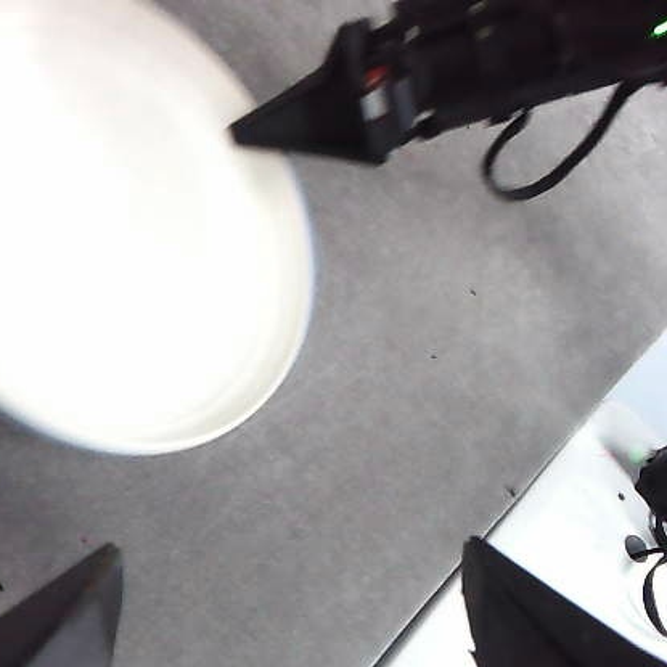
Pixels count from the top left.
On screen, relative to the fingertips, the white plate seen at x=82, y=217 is higher.
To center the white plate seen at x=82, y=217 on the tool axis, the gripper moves 99 mm to the left and 26 mm up.
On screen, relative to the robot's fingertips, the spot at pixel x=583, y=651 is lower.
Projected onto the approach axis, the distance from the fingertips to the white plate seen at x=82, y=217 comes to 240 mm.
